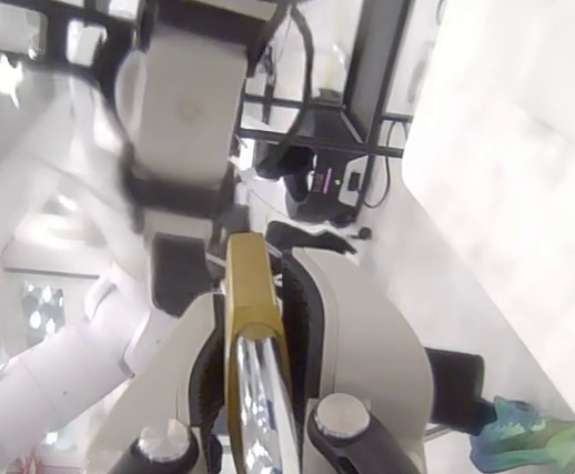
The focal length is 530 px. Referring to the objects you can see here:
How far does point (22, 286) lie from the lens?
5538 mm

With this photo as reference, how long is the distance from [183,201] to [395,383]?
144mm

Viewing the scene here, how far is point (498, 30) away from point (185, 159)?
30.3cm

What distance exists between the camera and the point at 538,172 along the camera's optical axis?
0.349 metres

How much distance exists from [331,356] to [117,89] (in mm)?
210

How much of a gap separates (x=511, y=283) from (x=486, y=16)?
0.214 m

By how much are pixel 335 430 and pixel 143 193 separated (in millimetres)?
155

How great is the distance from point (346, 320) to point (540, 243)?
27.9cm

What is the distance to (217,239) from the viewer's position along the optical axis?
0.751ft

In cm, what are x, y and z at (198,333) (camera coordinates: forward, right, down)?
(10.4, -1.8, 1.9)

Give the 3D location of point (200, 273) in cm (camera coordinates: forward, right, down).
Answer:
(22.3, -3.7, 1.6)

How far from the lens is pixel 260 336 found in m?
0.096

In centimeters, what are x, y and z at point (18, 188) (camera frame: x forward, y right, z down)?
(560.6, -287.1, -51.7)

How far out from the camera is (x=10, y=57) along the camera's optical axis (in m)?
0.239

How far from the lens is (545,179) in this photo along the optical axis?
34.2cm

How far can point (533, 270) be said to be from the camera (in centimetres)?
34.2

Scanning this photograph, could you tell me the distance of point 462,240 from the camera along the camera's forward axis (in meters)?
0.435

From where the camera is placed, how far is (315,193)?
284.3cm
